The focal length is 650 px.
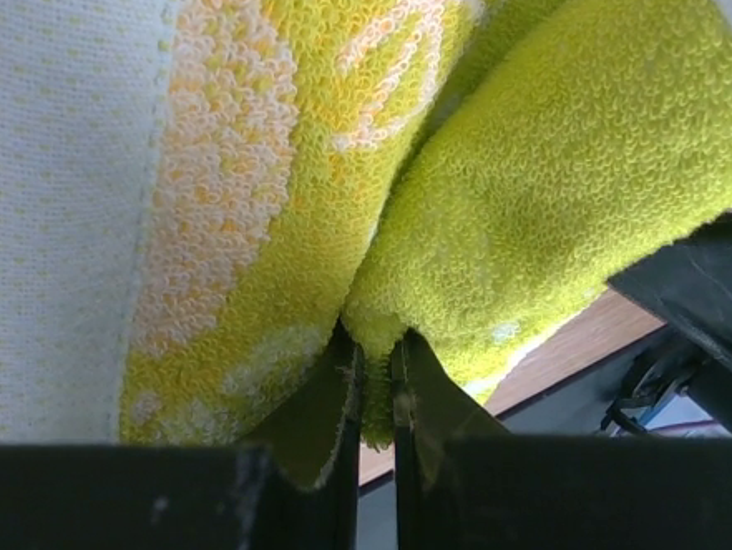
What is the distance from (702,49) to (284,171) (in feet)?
0.205

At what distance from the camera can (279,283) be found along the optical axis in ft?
0.364

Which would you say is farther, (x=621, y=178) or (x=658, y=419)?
(x=658, y=419)

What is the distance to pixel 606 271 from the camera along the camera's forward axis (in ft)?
0.385

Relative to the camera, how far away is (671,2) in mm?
90

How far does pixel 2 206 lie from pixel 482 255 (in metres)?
0.076

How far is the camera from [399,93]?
0.099 metres

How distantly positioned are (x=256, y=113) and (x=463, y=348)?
0.070 metres

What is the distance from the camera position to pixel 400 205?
118mm

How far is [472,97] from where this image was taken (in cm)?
11.4

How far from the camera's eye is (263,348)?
0.117m

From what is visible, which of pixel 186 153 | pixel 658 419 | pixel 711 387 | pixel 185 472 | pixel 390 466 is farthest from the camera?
pixel 658 419

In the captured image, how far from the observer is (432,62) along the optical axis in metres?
0.100

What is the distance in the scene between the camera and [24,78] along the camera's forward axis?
68 millimetres

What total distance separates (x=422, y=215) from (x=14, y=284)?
65 millimetres

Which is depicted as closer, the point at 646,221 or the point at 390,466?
the point at 646,221

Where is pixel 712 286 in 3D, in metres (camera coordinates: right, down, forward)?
(0.066, 0.002, 0.120)

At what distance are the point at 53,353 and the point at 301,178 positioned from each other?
42mm

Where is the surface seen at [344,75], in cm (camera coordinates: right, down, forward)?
(-0.3, -2.8, 9.1)

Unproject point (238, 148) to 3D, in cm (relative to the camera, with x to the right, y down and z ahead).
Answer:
(-1.7, -1.7, 8.9)

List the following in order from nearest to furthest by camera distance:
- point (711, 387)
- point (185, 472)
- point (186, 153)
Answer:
1. point (185, 472)
2. point (186, 153)
3. point (711, 387)

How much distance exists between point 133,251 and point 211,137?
0.019 metres

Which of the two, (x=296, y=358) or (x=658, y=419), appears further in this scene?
(x=658, y=419)
